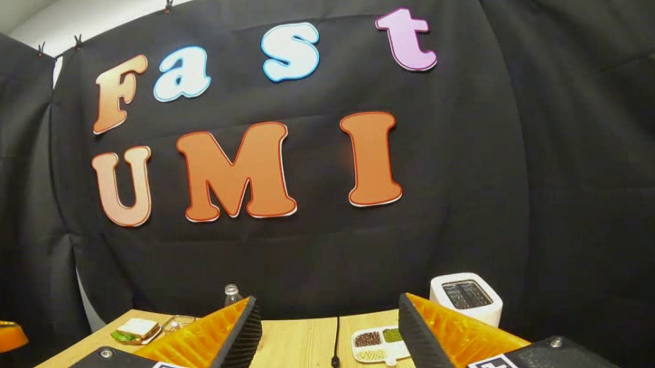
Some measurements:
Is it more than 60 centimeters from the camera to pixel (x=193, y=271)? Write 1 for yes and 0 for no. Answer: 1
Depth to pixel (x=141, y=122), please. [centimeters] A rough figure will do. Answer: 81 centimeters, roughly.
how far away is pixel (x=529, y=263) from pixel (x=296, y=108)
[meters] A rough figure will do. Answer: roughly 1.01 meters
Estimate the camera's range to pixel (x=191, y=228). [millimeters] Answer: It's about 830 millimeters away.
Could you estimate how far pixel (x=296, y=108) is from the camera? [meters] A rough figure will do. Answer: 0.84 meters.
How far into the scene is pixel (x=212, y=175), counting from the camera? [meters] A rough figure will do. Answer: Its depth is about 0.83 meters.
